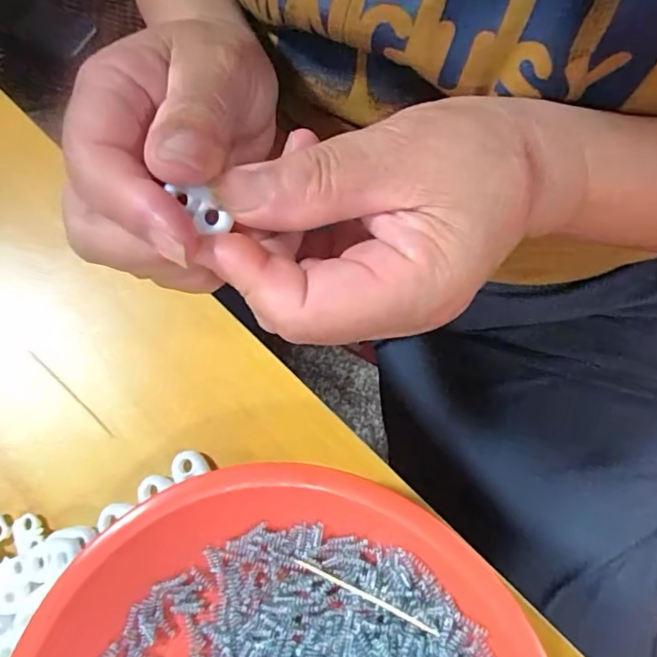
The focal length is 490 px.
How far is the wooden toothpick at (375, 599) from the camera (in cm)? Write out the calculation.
Edges: (294, 558), (440, 635)
Actual size ≈ 6.3 cm
Apparent size = √((440 - 294)² + (635 - 558)²) = 165 px
Distance = focal length · actual size / apparent size = 490 · 6.3 / 165 = 18.7 cm
